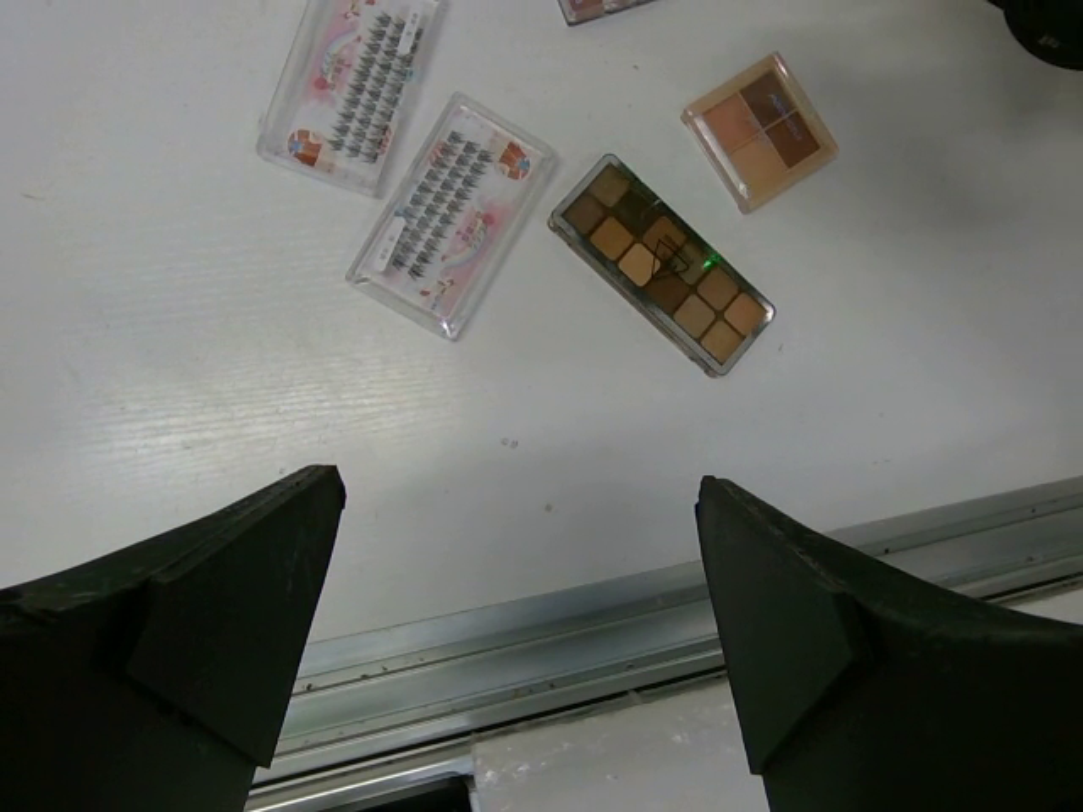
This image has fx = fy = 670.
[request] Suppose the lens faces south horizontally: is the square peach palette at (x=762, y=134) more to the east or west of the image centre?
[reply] west
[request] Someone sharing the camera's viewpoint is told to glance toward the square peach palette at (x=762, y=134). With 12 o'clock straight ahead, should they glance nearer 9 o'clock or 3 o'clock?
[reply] 3 o'clock
